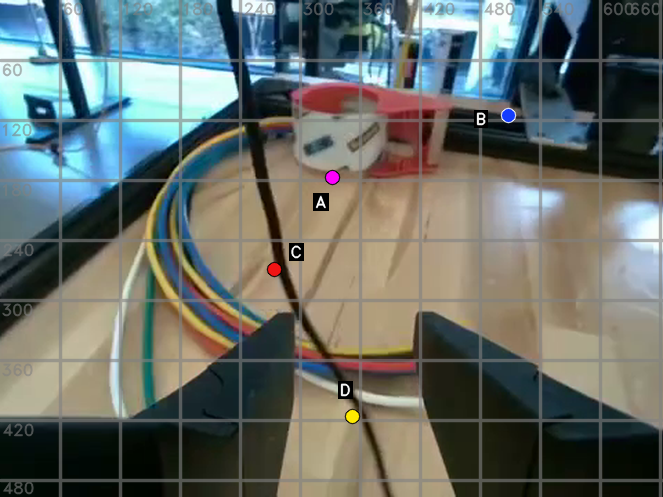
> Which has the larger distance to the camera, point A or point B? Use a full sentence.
Of point A and point B, the one farther from the camera is point B.
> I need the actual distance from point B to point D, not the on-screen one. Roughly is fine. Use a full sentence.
The Euclidean distance from point B to point D measures 392 mm.
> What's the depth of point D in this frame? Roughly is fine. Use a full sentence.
The picture puts point D at a depth of 199 mm.
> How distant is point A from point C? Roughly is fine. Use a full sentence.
The distance of point C from point A is about 134 mm.
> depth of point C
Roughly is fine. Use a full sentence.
Seen from the camera, point C lies at a depth of 279 mm.
